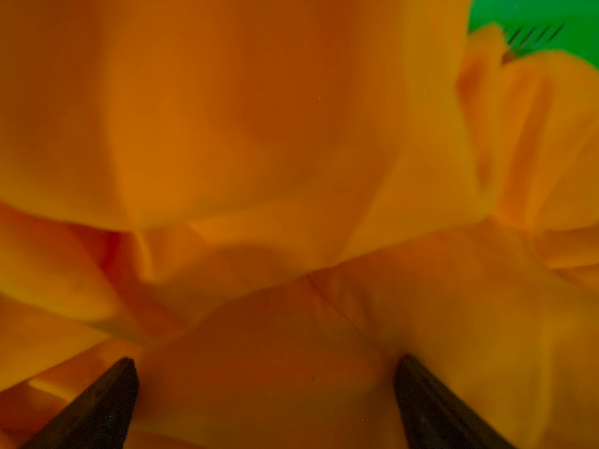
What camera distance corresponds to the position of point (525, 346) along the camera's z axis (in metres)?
0.109

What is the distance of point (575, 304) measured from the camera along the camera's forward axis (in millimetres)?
115

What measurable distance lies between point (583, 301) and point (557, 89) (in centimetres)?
7.5

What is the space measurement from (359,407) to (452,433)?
3.2 centimetres

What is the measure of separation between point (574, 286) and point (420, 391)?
7.8 cm

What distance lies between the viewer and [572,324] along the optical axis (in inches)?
4.46

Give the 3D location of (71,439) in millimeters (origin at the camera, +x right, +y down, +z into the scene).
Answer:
(-53, 47, 60)

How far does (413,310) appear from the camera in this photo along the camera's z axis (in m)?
0.102

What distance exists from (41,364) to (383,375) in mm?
115

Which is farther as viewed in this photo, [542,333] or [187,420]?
[542,333]

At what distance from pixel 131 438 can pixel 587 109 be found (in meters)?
0.193

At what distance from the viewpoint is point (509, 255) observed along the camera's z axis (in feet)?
0.377

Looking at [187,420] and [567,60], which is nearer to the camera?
[187,420]

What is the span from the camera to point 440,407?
0.256ft

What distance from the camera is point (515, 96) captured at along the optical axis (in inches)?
4.42

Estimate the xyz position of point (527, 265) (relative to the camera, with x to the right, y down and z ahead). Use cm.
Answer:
(8.5, 1.4, 11.5)

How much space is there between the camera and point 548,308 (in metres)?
0.112

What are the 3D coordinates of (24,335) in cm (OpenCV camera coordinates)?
(-9.0, 3.4, 8.0)

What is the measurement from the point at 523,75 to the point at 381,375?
0.383 ft

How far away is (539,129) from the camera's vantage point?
0.112m

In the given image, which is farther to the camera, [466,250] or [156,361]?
[466,250]
